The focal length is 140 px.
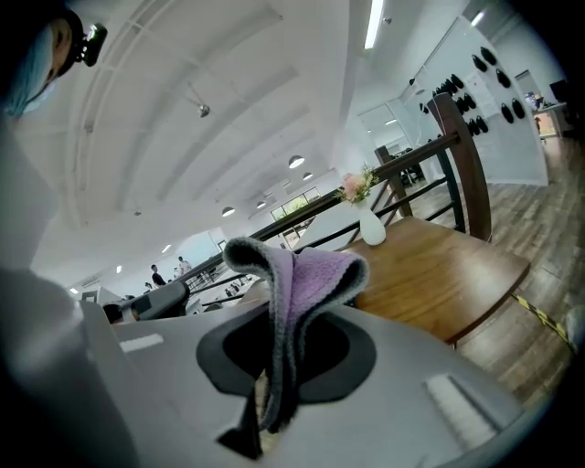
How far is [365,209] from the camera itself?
0.611m

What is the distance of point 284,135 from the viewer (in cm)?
403.0

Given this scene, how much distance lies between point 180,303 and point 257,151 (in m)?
5.125

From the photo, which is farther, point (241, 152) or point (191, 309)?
point (241, 152)

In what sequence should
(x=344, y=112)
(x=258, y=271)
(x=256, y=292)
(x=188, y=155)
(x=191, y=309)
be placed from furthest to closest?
1. (x=188, y=155)
2. (x=344, y=112)
3. (x=191, y=309)
4. (x=256, y=292)
5. (x=258, y=271)

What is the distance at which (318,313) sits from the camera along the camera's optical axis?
2.96 inches

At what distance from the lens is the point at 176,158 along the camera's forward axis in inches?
119.77

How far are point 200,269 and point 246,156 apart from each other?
4.285 m

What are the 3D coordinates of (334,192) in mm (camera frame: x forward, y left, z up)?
(842, -276, 255)

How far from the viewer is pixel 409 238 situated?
49.9cm

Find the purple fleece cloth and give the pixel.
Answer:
(314, 274)

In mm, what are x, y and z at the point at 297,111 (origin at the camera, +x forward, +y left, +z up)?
(3267, -199, 3527)

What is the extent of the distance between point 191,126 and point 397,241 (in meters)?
4.374

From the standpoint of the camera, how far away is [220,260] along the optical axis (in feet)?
3.805

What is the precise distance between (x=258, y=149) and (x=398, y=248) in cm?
495.6

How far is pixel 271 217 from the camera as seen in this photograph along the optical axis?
6380mm

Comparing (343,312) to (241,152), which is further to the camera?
(241,152)

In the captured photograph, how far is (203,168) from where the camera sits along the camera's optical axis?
3929 millimetres
